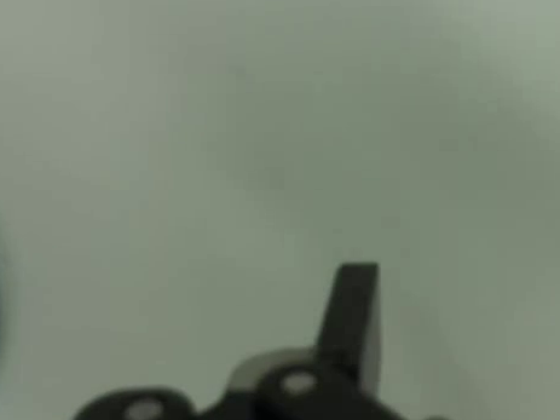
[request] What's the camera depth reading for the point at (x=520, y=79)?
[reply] 0.18 metres
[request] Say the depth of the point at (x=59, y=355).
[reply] 0.24 metres
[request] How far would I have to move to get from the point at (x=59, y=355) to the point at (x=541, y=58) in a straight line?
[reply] 0.14 metres
